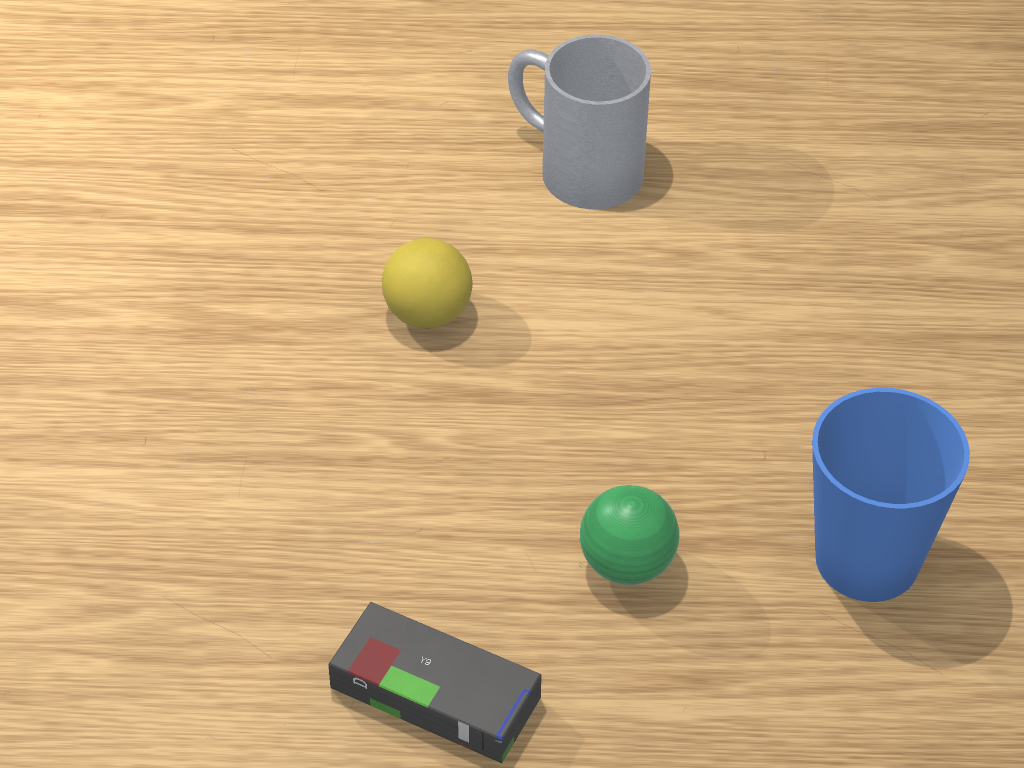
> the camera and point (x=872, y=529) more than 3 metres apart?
Nope.
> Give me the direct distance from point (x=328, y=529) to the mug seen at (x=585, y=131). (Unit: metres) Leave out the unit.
0.32
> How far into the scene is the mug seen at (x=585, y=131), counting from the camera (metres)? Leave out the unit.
1.45
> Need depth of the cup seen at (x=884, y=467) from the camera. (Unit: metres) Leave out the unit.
1.30
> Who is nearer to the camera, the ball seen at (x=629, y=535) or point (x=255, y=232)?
ball seen at (x=629, y=535)
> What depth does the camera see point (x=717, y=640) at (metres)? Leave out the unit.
1.28
